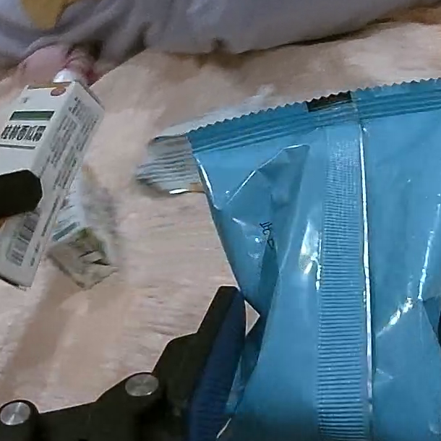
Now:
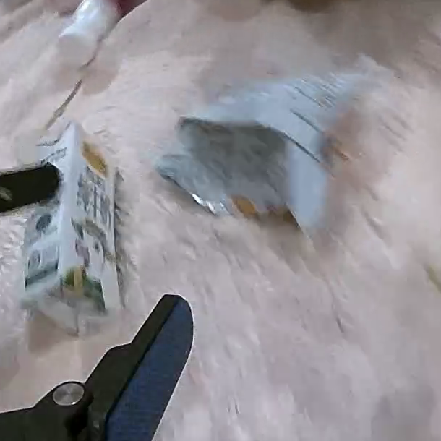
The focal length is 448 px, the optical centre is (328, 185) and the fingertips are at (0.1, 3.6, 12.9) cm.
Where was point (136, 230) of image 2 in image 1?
[125, 218]
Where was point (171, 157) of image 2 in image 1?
[144, 166]
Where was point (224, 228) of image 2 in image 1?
[188, 201]
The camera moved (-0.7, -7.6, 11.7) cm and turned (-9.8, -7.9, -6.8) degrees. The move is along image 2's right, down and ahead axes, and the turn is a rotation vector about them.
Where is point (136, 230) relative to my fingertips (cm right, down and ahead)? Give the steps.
Match in image 1: (125, 218)
Lens distortion: significant, but it mostly cancels in the depth
Corrected for the turn = (125, 218) rotated by (9.8, 7.9, 6.8) degrees = (197, 122)
Parallax in y = 122 - 230 = -108 px
Pixels from centre = 122 - 185 = -63 px
Depth = (focal length * move down - pixels from centre * move ahead) / parallax = (448 * (-7.6) - (-63) * 11.7) / (-108) = (-3404.8 - (-737.1)) / (-108) = -2667.7 / (-108) = 24.7 cm
Right of the camera ~ -11.3 cm
Down from the camera ~ 2.6 cm
From the fingertips = (right, down, depth) - fingertips = (-11.3, 2.6, 24.7) - (0.1, 3.6, 12.9) = (-11.4, -1.0, 11.8) cm
Would closing now pinch that exact spot? no
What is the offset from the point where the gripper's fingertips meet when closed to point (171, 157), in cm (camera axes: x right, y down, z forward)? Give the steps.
Match in image 1: (144, 166)
Lens distortion: significant, but it mostly cancels in the depth
Corrected for the turn = (144, 166) rotated by (9.8, 7.9, 6.8) degrees = (217, 73)
Parallax in y = 73 - 157 = -84 px
Pixels from centre = 73 - 185 = -112 px
Depth = (focal length * move down - pixels from centre * move ahead) / parallax = (448 * (-7.6) - (-112) * 11.7) / (-84) = (-3404.8 - (-1310.4)) / (-84) = -2094.4 / (-84) = 24.9 cm
Right of the camera ~ -9.1 cm
Down from the camera ~ -1.6 cm
From the fingertips = (right, down, depth) - fingertips = (-9.1, -1.6, 24.9) - (0.1, 3.6, 12.9) = (-9.2, -5.2, 12.0) cm
Would closing now pinch that exact spot? no
